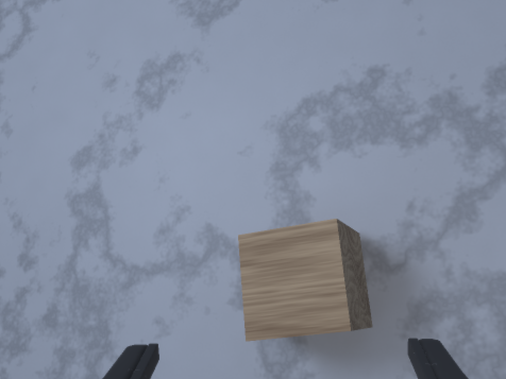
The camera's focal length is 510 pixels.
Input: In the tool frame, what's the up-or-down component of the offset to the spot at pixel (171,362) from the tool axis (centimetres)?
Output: 5.7 centimeters down.
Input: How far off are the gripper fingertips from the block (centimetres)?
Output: 5.2 centimeters.
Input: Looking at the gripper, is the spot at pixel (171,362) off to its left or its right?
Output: Left.
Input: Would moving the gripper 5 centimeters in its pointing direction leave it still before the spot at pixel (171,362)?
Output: Yes.
